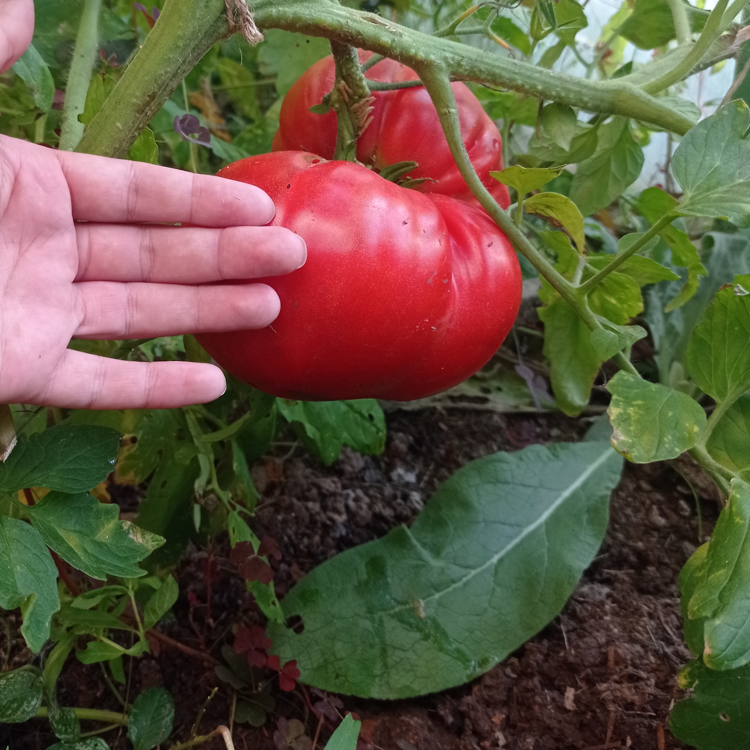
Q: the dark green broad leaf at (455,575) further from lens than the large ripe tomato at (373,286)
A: Yes
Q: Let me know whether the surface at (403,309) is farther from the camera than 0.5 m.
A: No
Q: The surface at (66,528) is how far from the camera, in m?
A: 0.305 m
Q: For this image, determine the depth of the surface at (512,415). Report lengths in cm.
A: 57.4 cm
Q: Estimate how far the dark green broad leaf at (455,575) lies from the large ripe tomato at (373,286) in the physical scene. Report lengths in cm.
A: 18.3 cm
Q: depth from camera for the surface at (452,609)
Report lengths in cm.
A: 44.4 cm
